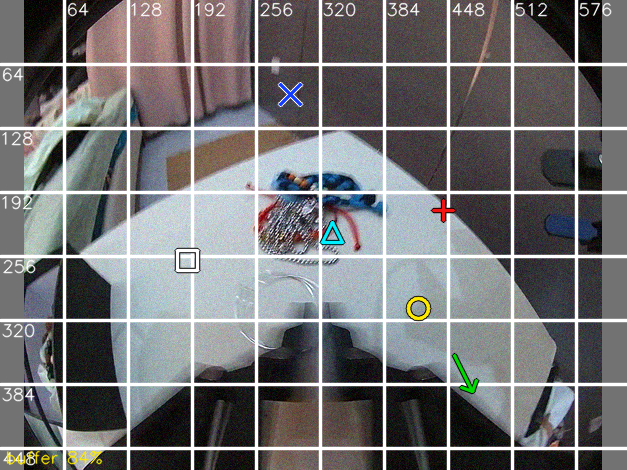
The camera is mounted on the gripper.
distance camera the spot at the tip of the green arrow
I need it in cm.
roughly 10 centimetres
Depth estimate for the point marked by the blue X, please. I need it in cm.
roughly 90 centimetres
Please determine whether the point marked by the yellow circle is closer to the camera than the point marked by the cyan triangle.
yes
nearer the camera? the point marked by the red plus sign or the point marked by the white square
the point marked by the white square
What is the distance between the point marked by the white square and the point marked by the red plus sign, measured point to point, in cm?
roughly 22 centimetres
